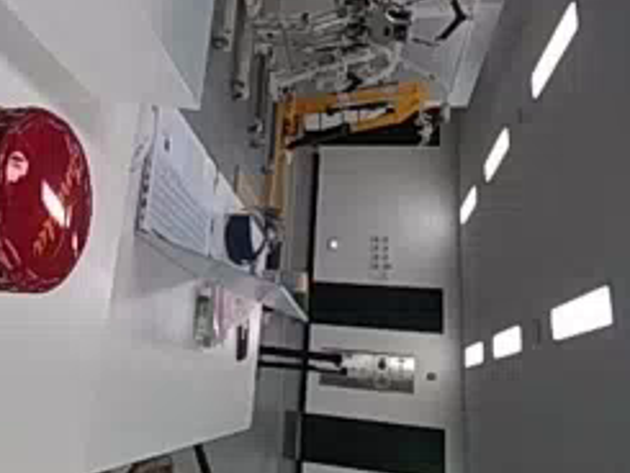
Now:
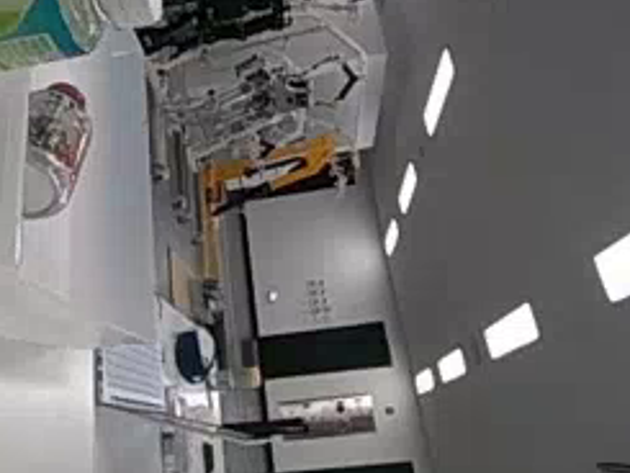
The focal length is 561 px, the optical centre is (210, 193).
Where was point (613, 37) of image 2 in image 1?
out of view
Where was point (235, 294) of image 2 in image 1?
[295, 234]
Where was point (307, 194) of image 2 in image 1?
[387, 147]
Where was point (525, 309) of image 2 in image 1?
[603, 292]
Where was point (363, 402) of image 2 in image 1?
[406, 363]
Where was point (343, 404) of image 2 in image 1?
[385, 362]
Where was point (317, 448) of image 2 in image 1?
[352, 397]
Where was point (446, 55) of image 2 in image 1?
[571, 9]
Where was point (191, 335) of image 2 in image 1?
[244, 219]
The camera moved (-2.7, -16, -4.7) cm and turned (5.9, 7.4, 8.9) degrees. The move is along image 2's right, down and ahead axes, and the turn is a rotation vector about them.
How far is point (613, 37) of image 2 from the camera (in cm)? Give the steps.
Same point in image 1: out of view, so can't triangulate
Depth ~ 282.2 cm
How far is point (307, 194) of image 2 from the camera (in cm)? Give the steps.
Same point in image 1: (387, 147)
Lens distortion: small
Corrected for the turn = (387, 147) rotated by (-5.9, -7.4, -8.9) degrees = (305, 185)
Shift in y = 185 - 194 = -9 px, too small to triangulate
Depth ~ 838.9 cm
